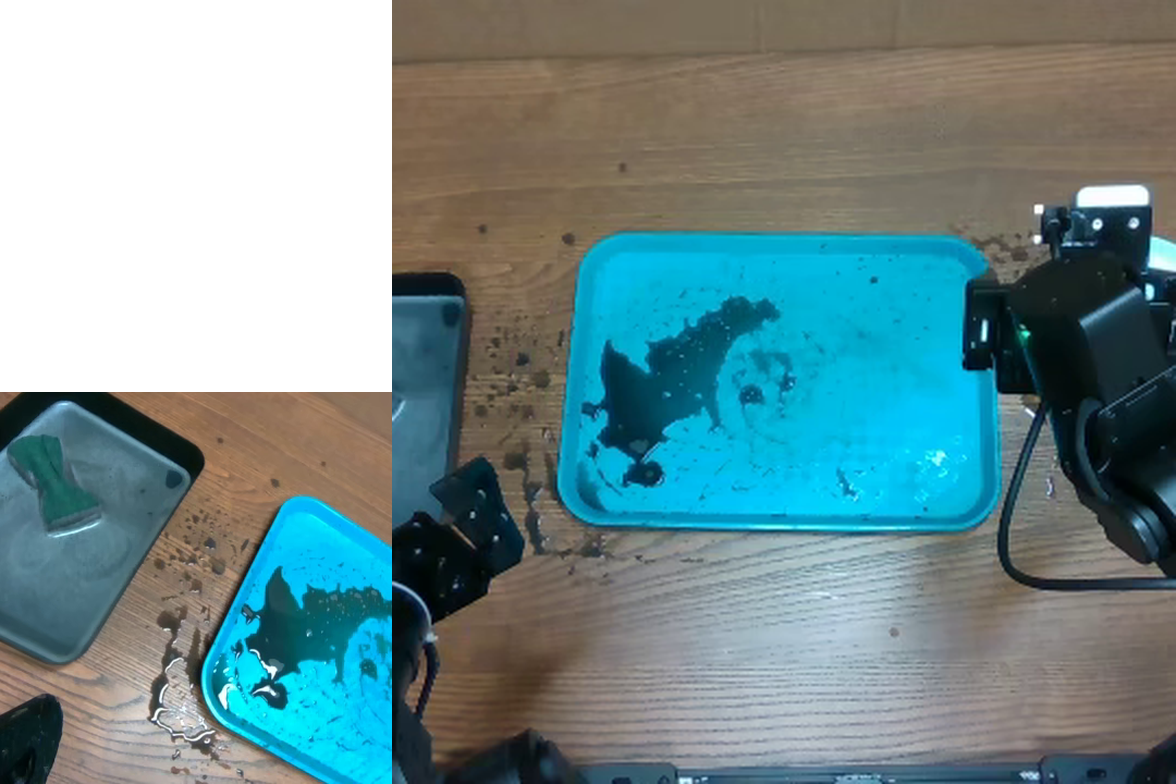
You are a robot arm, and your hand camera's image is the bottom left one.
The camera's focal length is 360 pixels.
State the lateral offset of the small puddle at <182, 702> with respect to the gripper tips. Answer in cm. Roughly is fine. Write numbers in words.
left five centimetres
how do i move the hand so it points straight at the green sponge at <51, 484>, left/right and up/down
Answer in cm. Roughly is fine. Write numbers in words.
left eighteen centimetres, up one centimetre
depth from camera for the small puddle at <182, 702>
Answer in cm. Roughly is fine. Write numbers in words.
thirty-three centimetres
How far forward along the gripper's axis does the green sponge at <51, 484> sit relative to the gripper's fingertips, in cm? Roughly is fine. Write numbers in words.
twenty-nine centimetres
